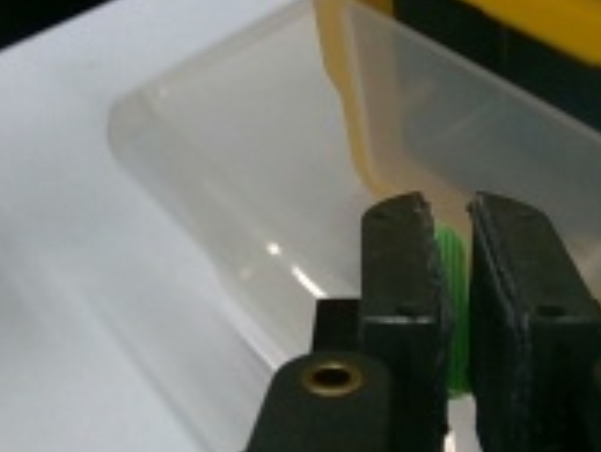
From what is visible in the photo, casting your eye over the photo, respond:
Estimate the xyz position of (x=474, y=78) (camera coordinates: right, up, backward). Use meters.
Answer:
(0.044, 0.037, -0.187)

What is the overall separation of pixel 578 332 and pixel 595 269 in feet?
0.19

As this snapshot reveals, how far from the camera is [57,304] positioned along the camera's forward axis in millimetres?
292

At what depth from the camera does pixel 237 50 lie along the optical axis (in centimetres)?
20.6

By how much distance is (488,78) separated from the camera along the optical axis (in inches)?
7.22

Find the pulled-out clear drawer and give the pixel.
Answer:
[345, 168]

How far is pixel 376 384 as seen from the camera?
0.07m

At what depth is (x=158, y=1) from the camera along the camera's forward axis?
437mm

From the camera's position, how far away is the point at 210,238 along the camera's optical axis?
0.17 m

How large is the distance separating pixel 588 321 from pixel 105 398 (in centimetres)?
21.1

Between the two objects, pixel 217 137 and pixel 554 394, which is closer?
pixel 554 394

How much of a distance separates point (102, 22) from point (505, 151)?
0.989 ft

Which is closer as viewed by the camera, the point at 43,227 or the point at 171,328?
the point at 171,328

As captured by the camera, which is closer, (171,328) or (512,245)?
(512,245)

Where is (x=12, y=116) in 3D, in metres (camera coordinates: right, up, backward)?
(-0.138, 0.053, -0.380)

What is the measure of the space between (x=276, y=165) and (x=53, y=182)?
145mm

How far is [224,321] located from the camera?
27.2 cm

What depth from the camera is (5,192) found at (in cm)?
34.2
